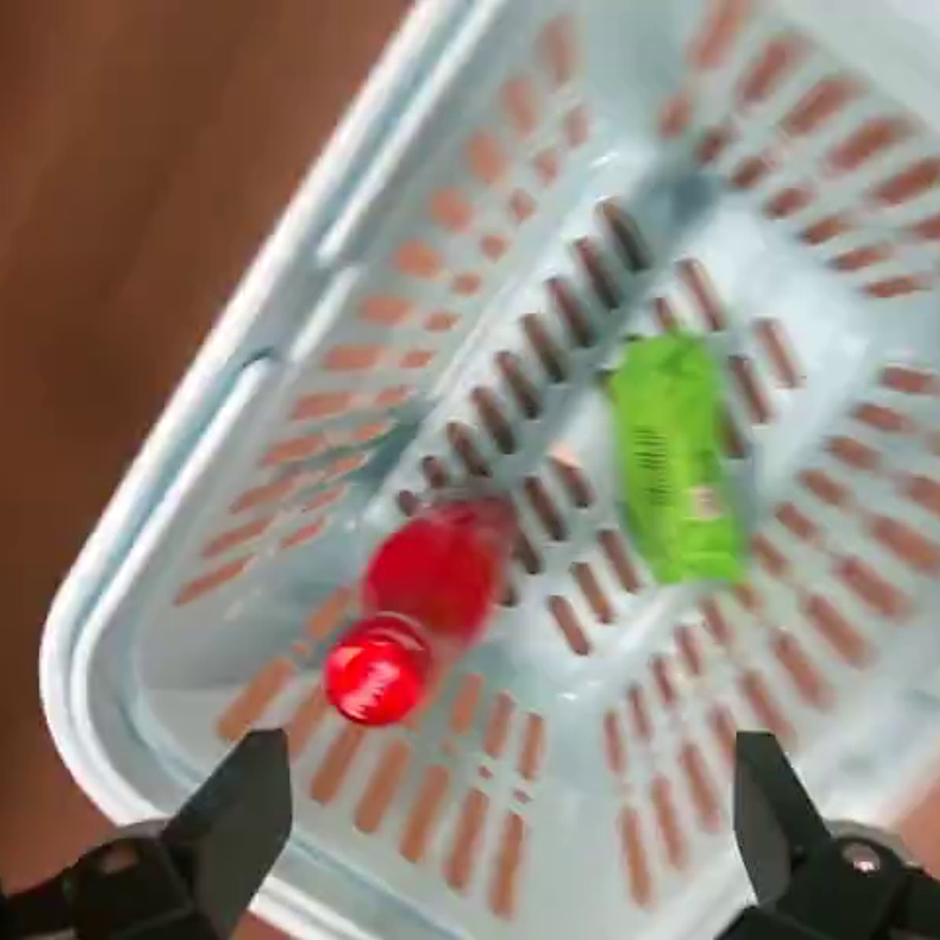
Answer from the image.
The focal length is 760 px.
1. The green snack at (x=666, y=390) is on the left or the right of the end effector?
Right, as far as I can tell.
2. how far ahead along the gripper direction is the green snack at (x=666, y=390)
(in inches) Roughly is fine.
7 inches in the pointing direction.
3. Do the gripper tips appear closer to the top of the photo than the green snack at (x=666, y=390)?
No.
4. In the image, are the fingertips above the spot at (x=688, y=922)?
Yes.
